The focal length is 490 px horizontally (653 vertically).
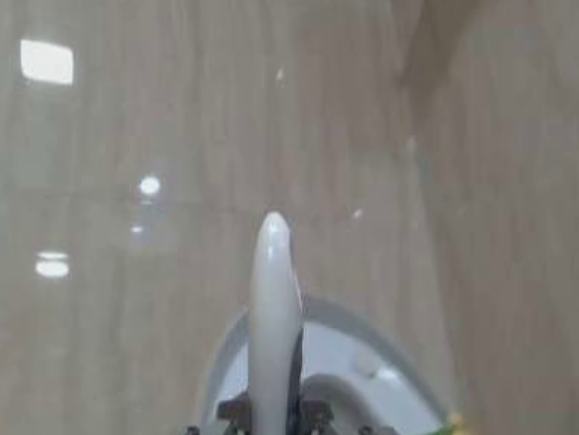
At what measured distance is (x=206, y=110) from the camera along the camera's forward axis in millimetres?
1123

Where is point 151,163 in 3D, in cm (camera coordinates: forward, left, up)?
(101.9, 29.5, 8.5)

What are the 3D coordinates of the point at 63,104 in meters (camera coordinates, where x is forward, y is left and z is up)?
(0.980, 0.466, 0.174)

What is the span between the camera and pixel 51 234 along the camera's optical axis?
2.902 ft

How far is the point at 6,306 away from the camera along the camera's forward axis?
32.00 inches

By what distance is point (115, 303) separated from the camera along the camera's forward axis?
89.0 cm

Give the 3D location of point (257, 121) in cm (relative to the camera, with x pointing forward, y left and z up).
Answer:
(117.2, 7.8, 16.9)

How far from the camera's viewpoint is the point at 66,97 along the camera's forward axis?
987 mm

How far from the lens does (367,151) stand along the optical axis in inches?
50.06

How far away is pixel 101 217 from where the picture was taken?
0.934m

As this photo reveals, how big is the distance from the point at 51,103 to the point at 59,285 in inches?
11.67

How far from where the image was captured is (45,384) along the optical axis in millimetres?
799

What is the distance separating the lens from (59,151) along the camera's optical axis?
93.9 centimetres
